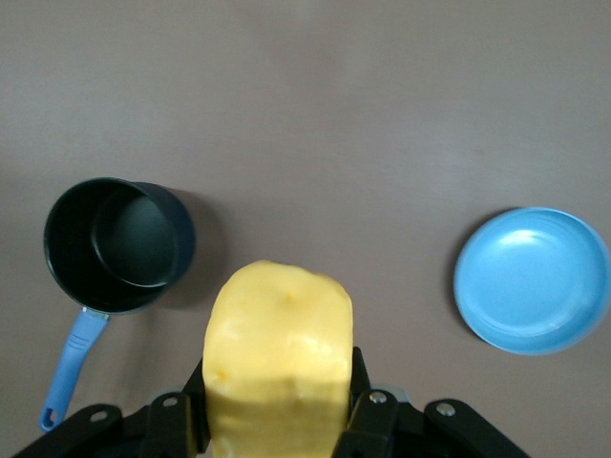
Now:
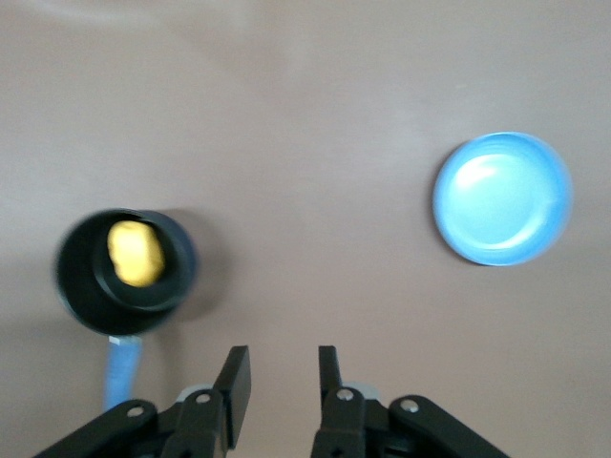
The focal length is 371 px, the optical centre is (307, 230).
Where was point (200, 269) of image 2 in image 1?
[194, 260]
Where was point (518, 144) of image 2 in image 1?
[570, 227]
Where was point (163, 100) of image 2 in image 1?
[203, 77]
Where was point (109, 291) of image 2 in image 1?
[100, 256]
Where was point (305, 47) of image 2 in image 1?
[366, 58]
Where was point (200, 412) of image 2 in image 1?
on the gripper
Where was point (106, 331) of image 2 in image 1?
[82, 300]
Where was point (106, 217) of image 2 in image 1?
[112, 184]
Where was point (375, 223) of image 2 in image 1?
[387, 266]
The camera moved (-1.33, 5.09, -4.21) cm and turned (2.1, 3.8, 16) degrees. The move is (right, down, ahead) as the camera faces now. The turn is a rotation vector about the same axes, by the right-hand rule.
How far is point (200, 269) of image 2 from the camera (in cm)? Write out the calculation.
Match in image 1: (194, 260)
Lens distortion: small
With the camera's turn undone = (194, 260) rotated by (-2.1, -3.8, -16) degrees = (181, 309)
Shift in y = 309 - 269 = 40 px
Pixels from centre = 309 - 230 = 79 px
Depth = (focal length * move down - pixels from centre * move ahead) / shift = (371 * 5.09 - 79 * (-4.21)) / 40 = (1888.39 - (-332.59)) / 40 = 2220.98 / 40 = 55.5 cm
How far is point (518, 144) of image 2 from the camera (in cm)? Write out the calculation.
Match in image 1: (570, 227)
Lens distortion: small
With the camera's turn undone = (570, 227) rotated by (-2.1, -3.8, -16) degrees = (526, 174)
Shift in y = 174 - 144 = 30 px
Pixels from centre = 174 - 230 = -56 px
Depth = (focal length * move down - pixels from centre * move ahead) / shift = (371 * 5.09 - (-56) * (-4.21)) / 30 = (1888.39 - 235.76) / 30 = 1652.63 / 30 = 55.1 cm
